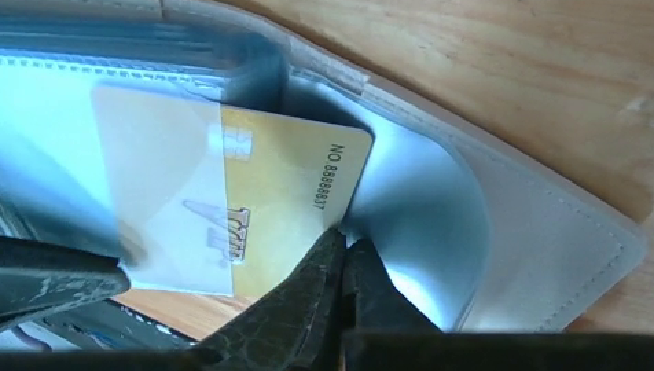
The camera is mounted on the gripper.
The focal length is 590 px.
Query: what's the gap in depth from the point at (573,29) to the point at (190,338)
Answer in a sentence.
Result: The distance from the camera to the point at (190,338) exceeds that to the point at (573,29) by 23.2 cm.
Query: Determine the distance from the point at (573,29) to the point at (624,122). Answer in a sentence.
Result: The real-world distance between the point at (573,29) and the point at (624,122) is approximately 1.8 cm.
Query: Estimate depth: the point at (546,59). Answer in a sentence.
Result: The estimated depth of the point at (546,59) from the camera is 8.8 cm.
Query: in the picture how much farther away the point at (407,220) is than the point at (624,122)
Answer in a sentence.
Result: How much farther the point at (407,220) is than the point at (624,122) from the camera: 4.2 cm.
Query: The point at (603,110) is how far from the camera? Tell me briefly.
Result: The camera depth at the point at (603,110) is 8.9 cm.
